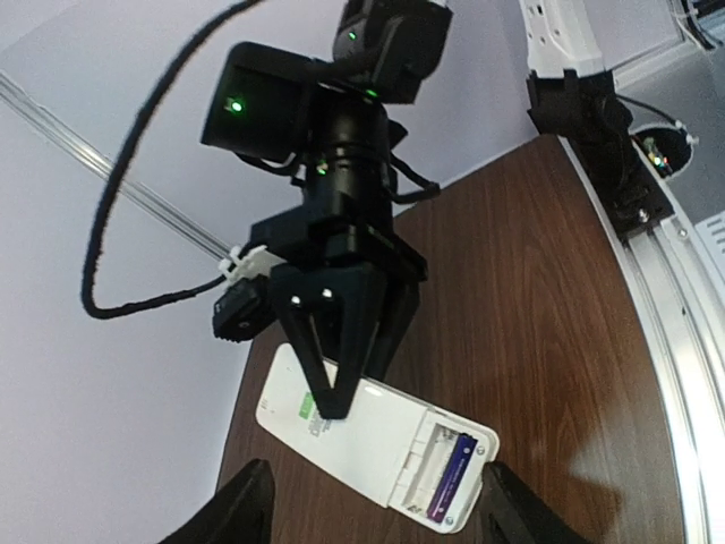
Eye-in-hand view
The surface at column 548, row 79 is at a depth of 0.298 m.
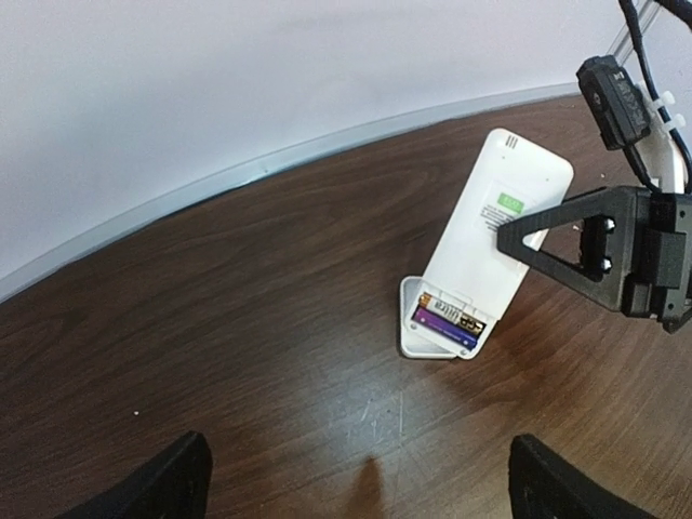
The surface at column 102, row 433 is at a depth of 0.182 m.
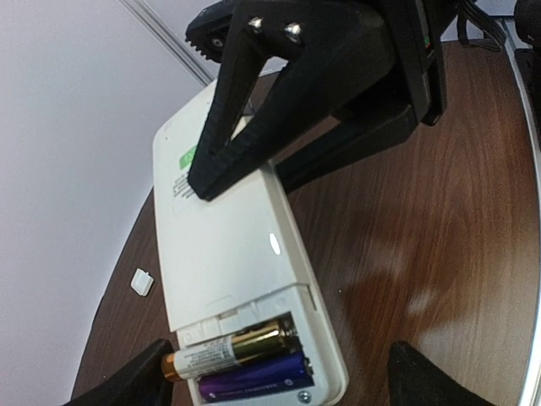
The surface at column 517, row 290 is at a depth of 0.181 m.
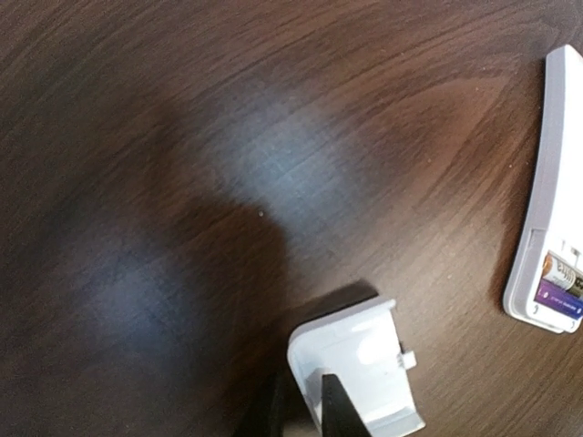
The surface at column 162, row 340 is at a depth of 0.090 m.
